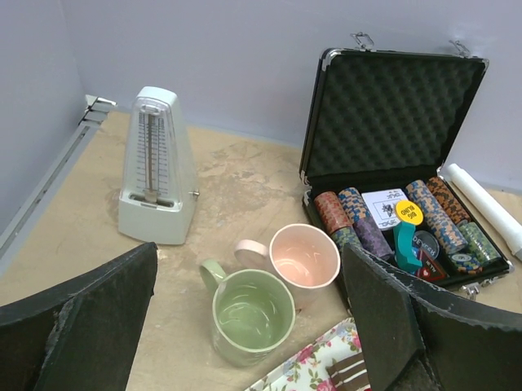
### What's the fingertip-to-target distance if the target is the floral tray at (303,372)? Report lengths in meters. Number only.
0.300

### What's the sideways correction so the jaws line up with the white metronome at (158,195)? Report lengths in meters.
0.126 to the left

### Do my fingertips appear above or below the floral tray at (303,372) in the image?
above

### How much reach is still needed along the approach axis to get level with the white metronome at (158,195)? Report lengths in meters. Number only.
0.189

